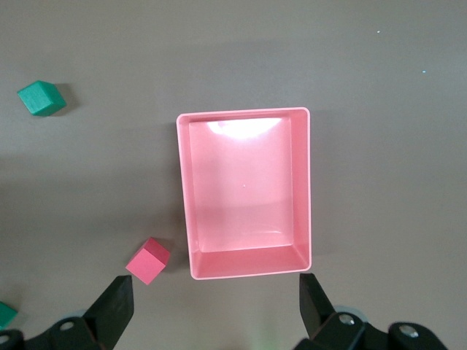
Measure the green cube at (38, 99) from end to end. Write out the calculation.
Real size ≈ 6.4 cm
Opposite edges: (27, 107), (56, 88)
Apparent size = √((56 − 27)² + (107 − 88)²) = 35 px
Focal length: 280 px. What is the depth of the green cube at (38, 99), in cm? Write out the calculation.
Distance from the camera = focal length × real size / apparent size = 280 × 6.4 / 35 = 51.2 cm
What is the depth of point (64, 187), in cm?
60.7
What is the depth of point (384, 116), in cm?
61.2
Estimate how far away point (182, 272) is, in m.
0.655
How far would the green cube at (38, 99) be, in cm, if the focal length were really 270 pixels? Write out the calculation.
Distance from the camera = focal length × real size / apparent size = 270 × 6.4 / 35 = 49.4 cm
